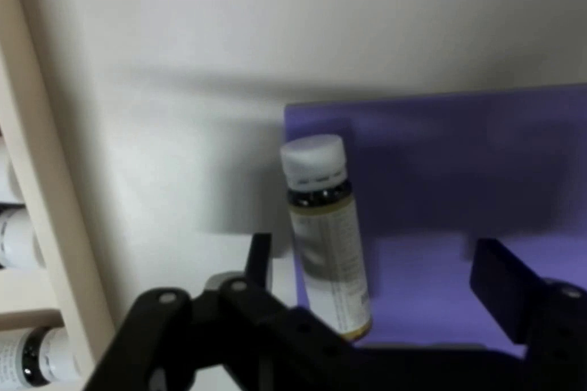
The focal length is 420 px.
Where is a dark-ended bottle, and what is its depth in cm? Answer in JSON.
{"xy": [321, 202], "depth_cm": 13.9}
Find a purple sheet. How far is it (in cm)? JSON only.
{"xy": [521, 165], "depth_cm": 16.3}
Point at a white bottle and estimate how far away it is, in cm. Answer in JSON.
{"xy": [18, 359], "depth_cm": 16.2}
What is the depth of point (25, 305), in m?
0.18
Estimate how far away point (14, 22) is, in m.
0.13
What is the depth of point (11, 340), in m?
0.17
